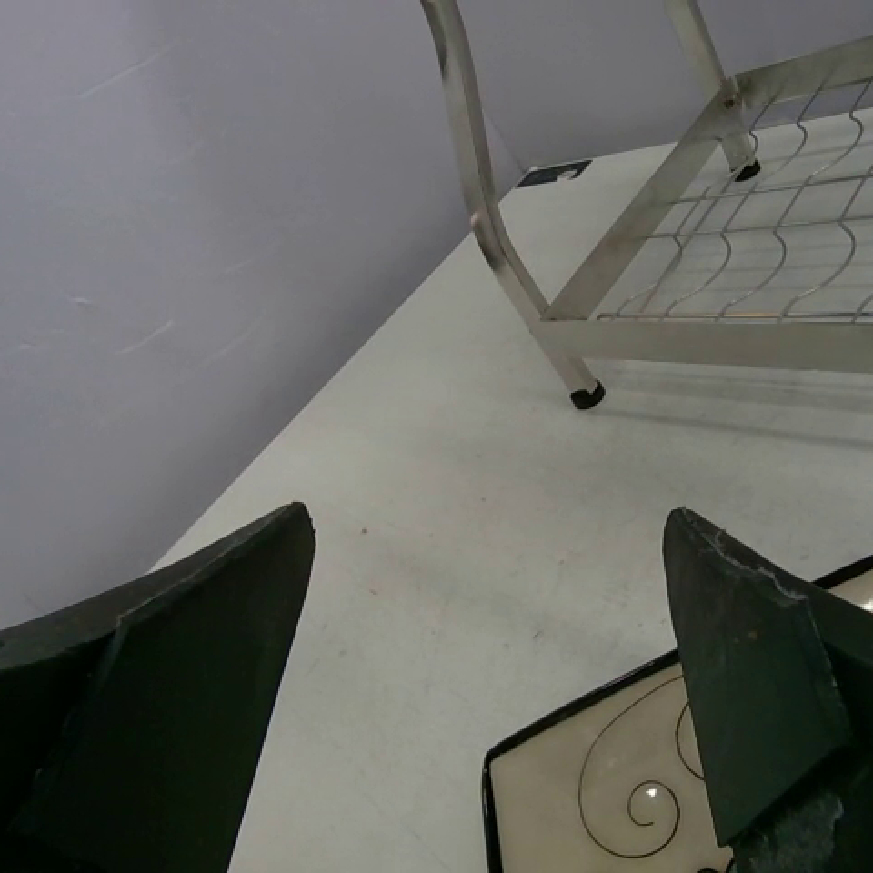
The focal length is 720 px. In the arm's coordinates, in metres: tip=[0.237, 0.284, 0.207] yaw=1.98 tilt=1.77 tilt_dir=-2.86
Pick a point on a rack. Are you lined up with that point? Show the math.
Rack: at (872, 204)
Where the gripper would land if it went straight down: (771, 864)
Error right in the image ≈ 0.183 m
Error up in the image ≈ 0.366 m
Image right, in the arm's axes = (cos(yaw), sin(yaw)) = (cos(1.98), sin(1.98)) = (-0.398, 0.917)
Image up, in the arm's axes = (-sin(yaw), cos(yaw)) = (-0.917, -0.398)
Move = error right × image right + error up × image up = 0.183 × (-0.398, 0.917) + 0.366 × (-0.917, -0.398) = (-0.408, 0.022) m
Target = tip + move = (0.237, 0.284) + (-0.408, 0.022) = (-0.171, 0.306) m
Length of the move = √((-0.408)² + 0.022²) = 0.409 m
Lined up (within 0.02 m)? 0.409 ≥ 0.02, so no
